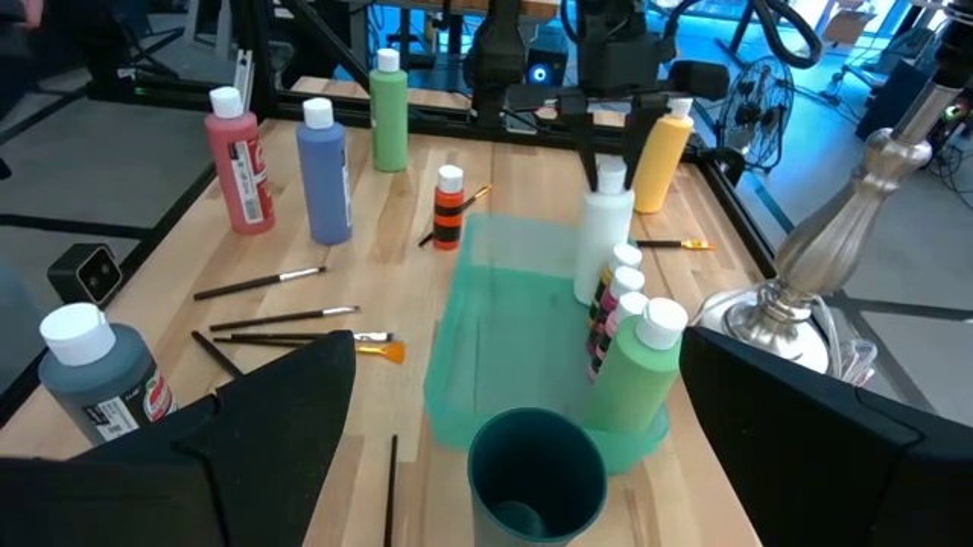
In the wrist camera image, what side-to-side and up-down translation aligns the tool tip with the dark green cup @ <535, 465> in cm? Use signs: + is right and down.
[+2.6, +19.3]
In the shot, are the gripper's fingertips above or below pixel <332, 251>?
below
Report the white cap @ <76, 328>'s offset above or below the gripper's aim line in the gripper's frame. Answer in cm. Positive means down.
+6.3
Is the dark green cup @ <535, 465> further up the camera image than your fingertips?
no
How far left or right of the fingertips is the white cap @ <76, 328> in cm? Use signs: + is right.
-22.4
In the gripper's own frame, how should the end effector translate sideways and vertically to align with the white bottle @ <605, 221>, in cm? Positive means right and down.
[+10.4, +6.4]
